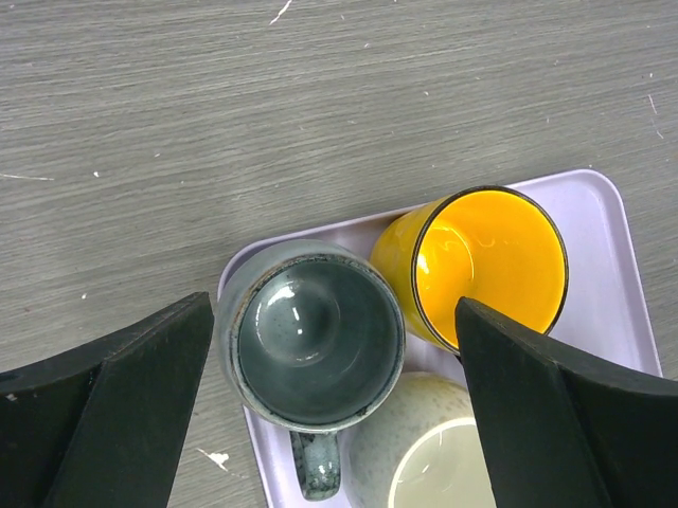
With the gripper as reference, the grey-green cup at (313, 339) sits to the left.
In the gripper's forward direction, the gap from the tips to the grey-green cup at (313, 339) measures 0.043 meters.
